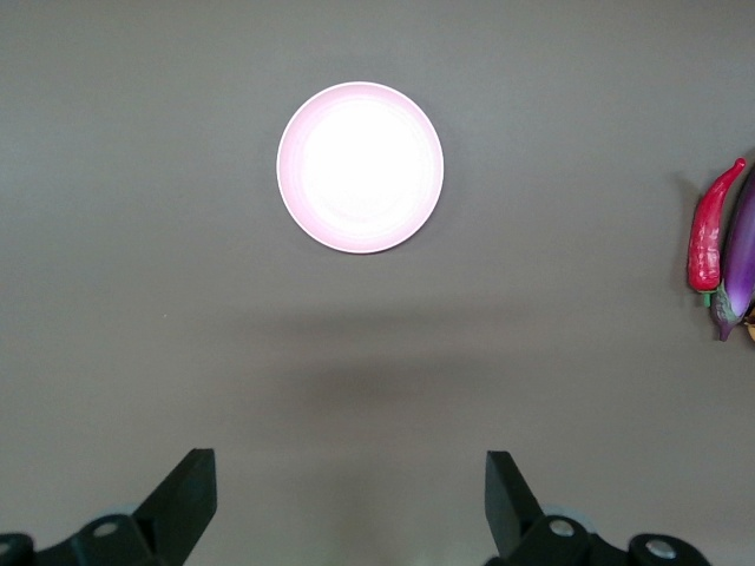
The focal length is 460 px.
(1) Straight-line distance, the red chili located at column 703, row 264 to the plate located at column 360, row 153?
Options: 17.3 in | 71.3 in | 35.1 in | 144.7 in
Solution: 17.3 in
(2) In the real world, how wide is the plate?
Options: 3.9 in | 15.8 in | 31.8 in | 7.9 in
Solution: 7.9 in
